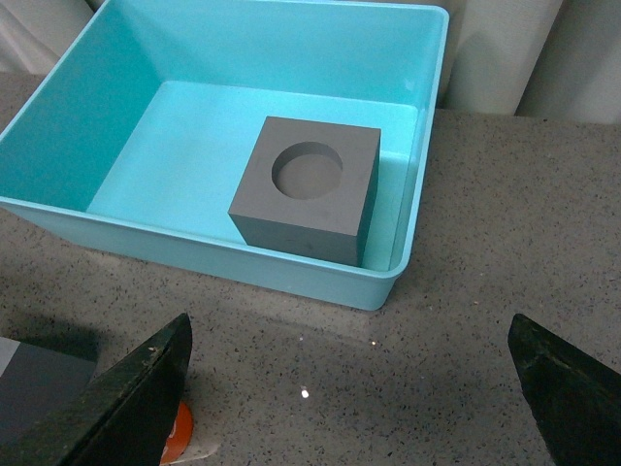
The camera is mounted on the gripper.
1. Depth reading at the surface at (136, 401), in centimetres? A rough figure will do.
7 cm
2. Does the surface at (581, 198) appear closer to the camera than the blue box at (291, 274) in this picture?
no
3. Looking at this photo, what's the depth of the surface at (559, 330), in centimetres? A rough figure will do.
28 cm
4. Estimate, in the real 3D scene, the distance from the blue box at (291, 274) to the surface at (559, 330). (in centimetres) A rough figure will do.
20 cm
